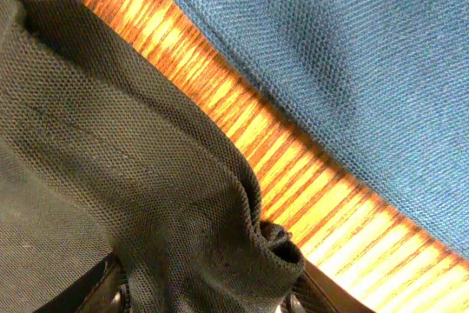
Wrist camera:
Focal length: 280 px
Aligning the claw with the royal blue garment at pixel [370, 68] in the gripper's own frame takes 4.2 centimeters right and 6.1 centimeters up.
